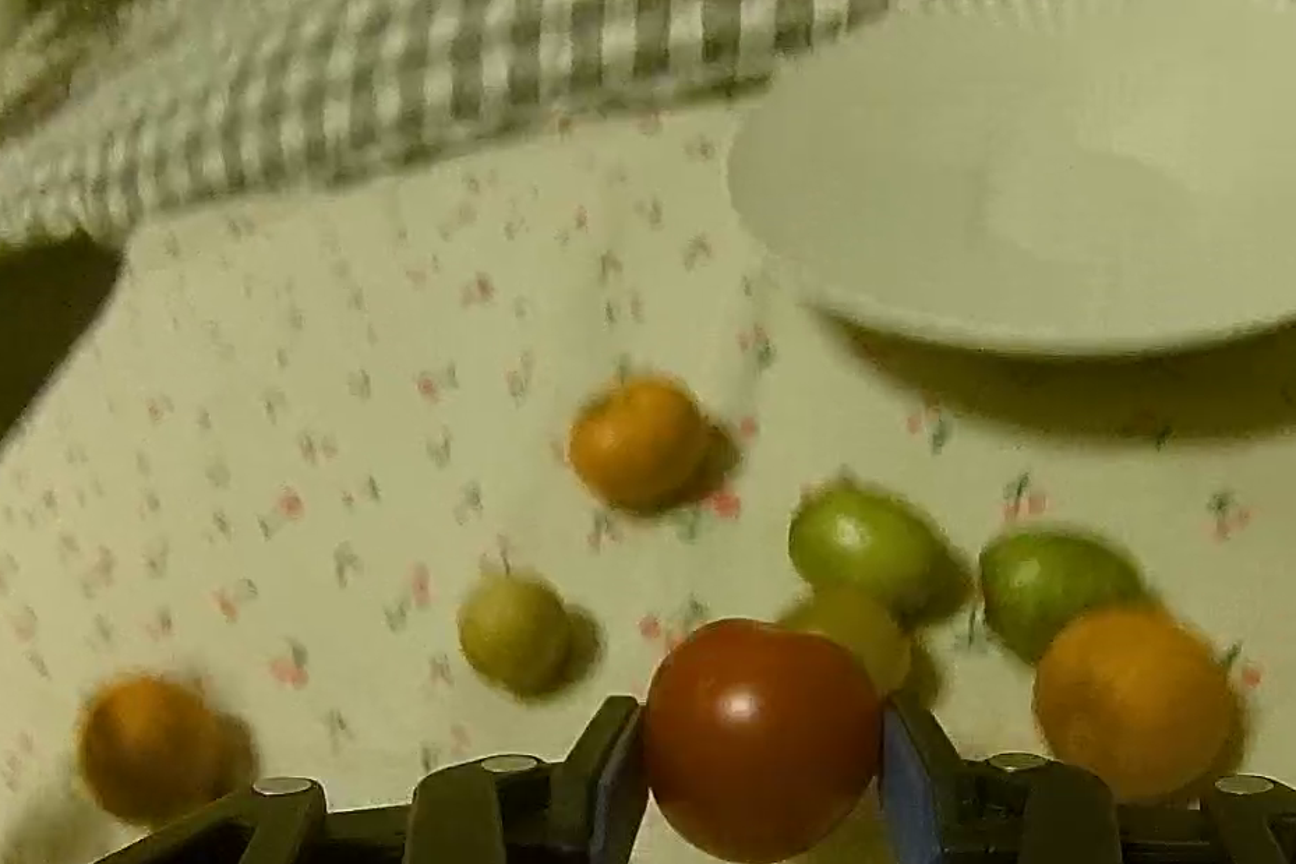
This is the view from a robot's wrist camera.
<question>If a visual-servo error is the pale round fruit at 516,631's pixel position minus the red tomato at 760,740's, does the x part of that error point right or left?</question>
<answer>left</answer>
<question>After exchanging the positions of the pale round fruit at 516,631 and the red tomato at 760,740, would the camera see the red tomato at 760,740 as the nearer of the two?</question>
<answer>no</answer>
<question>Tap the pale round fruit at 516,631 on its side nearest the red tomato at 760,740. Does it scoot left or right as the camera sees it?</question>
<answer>left</answer>
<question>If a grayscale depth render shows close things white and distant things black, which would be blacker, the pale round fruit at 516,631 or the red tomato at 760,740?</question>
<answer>the pale round fruit</answer>
